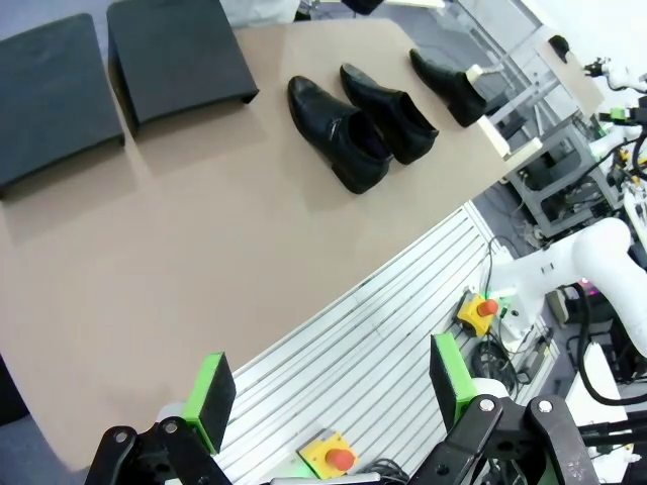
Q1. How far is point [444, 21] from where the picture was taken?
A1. Around 3164mm.

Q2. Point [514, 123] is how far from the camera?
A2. Depth: 2498mm.

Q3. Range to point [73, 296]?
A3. 409mm or so.

